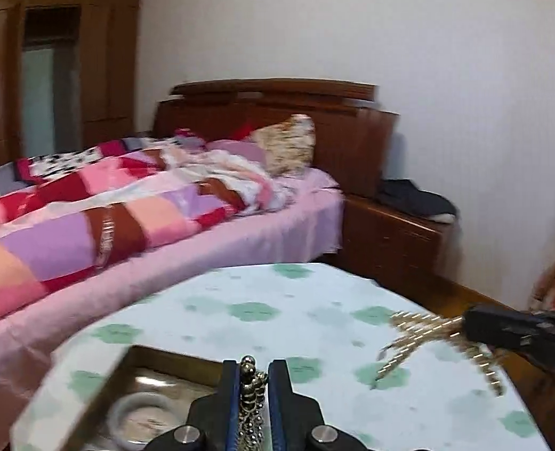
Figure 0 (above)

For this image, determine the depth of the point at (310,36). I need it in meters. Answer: 1.88 m.
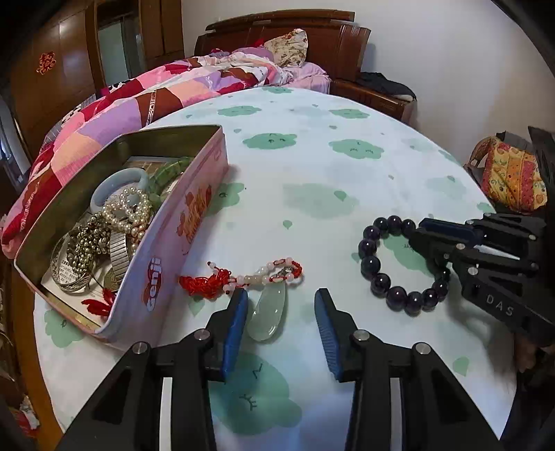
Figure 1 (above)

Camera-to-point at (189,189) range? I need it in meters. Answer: 0.13 m.
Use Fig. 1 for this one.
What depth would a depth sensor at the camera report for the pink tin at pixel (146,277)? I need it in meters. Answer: 0.09 m.
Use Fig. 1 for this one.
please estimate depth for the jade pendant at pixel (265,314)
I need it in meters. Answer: 0.12 m.
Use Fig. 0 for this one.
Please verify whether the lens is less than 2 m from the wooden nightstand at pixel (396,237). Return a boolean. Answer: True
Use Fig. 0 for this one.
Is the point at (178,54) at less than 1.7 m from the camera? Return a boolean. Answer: False
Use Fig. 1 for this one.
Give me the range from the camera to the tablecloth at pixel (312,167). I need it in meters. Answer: 0.21 m.
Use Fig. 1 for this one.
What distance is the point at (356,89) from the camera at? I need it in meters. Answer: 1.06 m.
